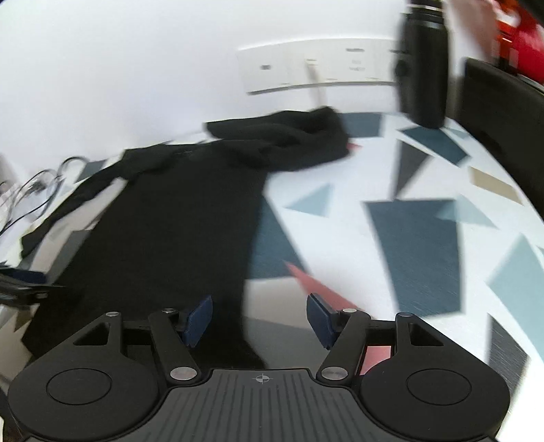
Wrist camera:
**Question:** Is the surface at [174, 315] or is the surface at [269, 339] the farther one from the camera?
**Answer:** surface at [269, 339]

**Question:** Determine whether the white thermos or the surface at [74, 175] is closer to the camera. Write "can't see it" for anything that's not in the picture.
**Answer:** can't see it

**Question:** Can you tell how far the black bottle is from the camera? [metres] Number only. Write "can't see it" for anything that's not in the picture.
**Answer:** 0.313

**Question:** Please report the distance between the lens and the surface at [291, 212]. [metres] Number only.
**Answer:** 0.273

